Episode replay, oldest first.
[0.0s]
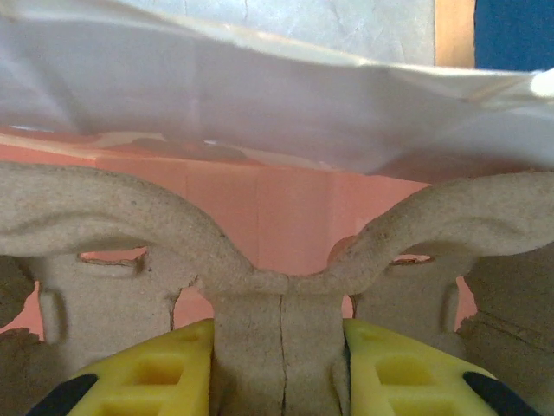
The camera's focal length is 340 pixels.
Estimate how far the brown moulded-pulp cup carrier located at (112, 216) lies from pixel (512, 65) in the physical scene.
approximately 38.6cm
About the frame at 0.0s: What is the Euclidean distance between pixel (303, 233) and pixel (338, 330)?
approximately 19.5cm
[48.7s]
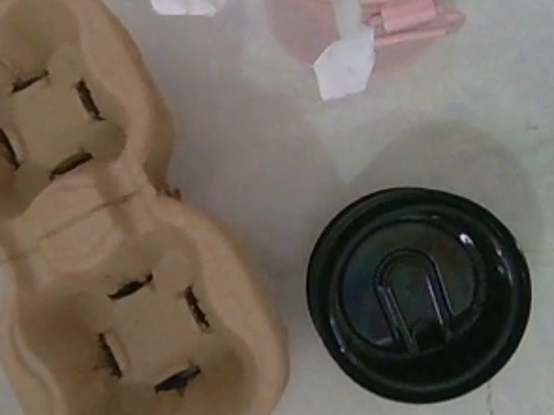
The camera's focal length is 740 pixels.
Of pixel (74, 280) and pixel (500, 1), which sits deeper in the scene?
pixel (500, 1)
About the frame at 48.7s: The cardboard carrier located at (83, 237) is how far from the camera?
approximately 28.9cm
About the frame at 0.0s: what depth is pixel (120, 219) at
approximately 6.5cm
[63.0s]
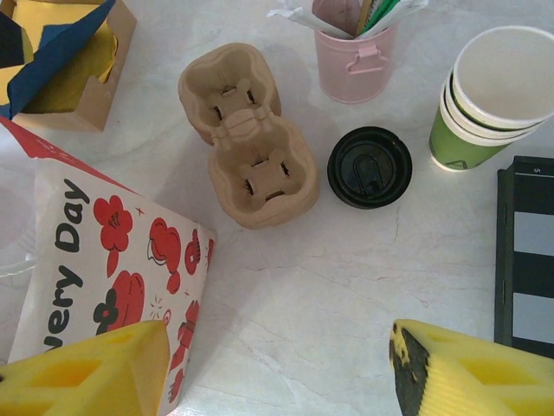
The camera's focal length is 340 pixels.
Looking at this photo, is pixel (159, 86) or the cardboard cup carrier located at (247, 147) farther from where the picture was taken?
pixel (159, 86)
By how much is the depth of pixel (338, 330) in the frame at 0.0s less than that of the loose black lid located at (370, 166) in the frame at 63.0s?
31.8cm
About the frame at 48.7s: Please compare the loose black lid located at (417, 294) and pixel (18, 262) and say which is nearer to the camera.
pixel (18, 262)
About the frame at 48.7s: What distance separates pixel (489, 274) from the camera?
approximately 33.4cm
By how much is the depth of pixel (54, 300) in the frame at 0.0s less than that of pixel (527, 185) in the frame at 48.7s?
27.8cm
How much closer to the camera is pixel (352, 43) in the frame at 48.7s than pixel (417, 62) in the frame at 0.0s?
15.1cm
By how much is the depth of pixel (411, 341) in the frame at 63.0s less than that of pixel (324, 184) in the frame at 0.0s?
19.1cm
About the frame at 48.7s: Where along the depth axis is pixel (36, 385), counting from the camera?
approximately 28.6cm
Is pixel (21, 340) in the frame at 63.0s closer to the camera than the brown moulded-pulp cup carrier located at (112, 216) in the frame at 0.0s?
no
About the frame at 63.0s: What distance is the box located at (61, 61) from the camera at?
approximately 48.9cm
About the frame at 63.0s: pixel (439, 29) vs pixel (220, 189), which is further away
pixel (439, 29)
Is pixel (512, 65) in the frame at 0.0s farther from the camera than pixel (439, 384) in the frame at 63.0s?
yes
